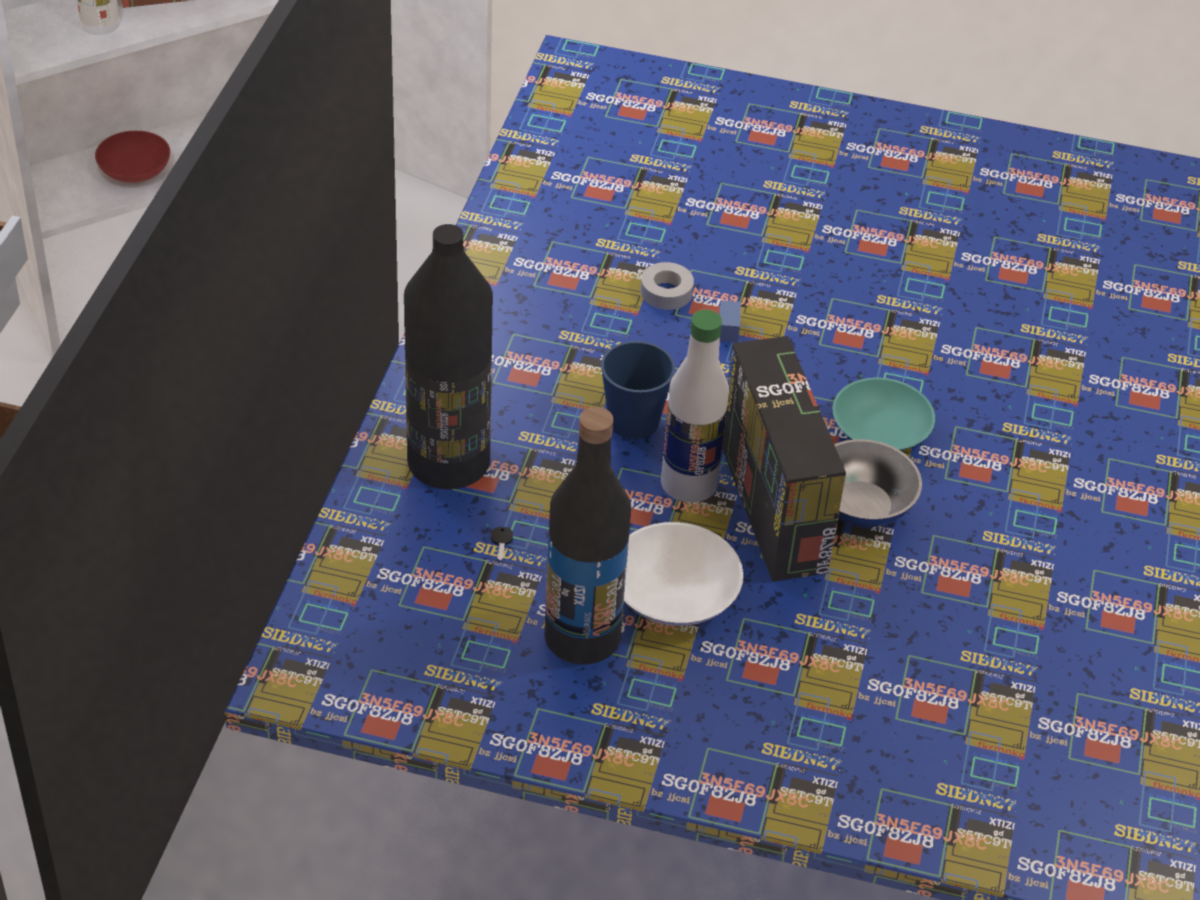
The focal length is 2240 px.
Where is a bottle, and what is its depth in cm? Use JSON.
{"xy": [696, 415], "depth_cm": 225.5}
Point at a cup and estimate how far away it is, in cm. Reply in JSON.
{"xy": [636, 386], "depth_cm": 242.8}
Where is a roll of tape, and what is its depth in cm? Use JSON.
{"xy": [663, 294], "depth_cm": 254.4}
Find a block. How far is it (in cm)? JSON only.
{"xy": [730, 320], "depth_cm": 251.1}
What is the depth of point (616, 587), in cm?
212.4
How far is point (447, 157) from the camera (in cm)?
364.2
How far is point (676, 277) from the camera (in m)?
2.576
